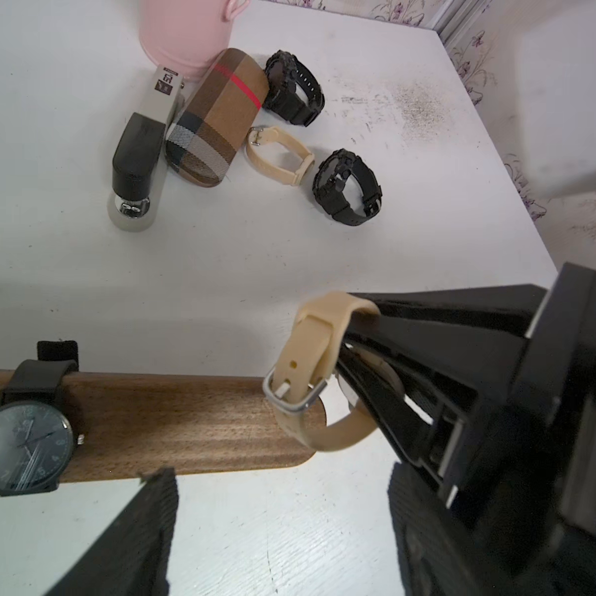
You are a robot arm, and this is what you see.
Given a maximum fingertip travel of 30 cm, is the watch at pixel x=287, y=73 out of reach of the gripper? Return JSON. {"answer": true}
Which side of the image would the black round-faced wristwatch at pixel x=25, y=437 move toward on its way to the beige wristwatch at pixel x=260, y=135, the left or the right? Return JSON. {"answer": "right"}
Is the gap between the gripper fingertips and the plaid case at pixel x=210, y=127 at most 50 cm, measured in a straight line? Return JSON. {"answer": true}
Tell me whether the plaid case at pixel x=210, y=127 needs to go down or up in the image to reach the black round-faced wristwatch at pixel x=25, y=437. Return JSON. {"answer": "down"}
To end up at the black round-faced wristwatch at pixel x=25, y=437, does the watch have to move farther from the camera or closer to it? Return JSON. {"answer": "closer"}
